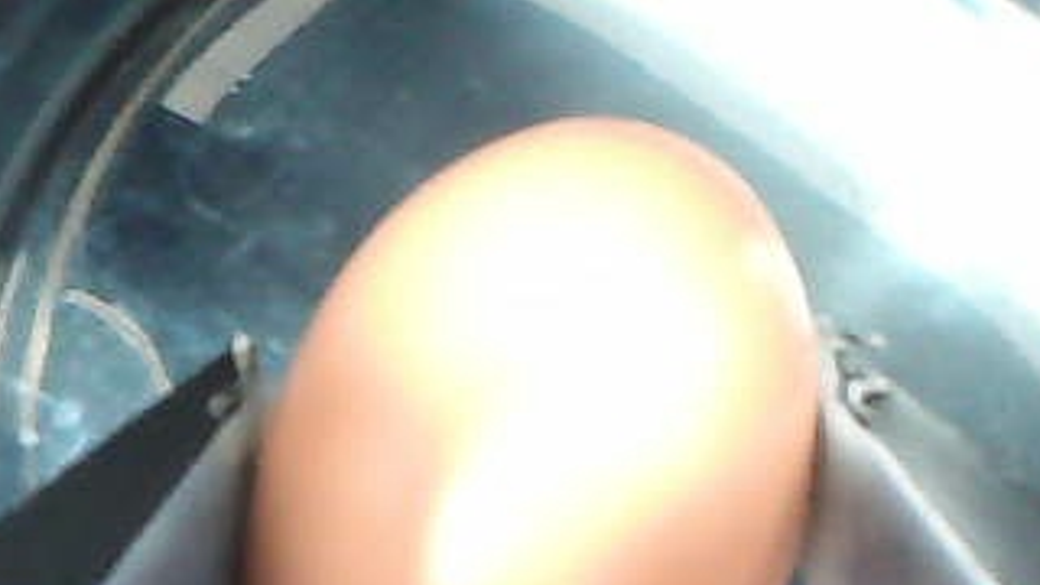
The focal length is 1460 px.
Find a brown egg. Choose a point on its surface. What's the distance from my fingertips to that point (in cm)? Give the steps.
Where the fingertips would meet: pixel (531, 379), depth ≈ 13.4 cm
Brown egg: pixel (531, 489), depth ≈ 9.7 cm
Ahead = object depth - fingertip depth = 9.7 - 13.4 = -3.7 cm
Right of the fingertips ≈ 0.0 cm
Down from the fingertips ≈ 0.0 cm
Total distance = √(ahead² + right² + down²) = √((-3.7)² + 0.0² + 0.0²) = 3.7 cm
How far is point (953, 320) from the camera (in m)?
0.163
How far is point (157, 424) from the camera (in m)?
0.116
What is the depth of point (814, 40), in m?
0.168
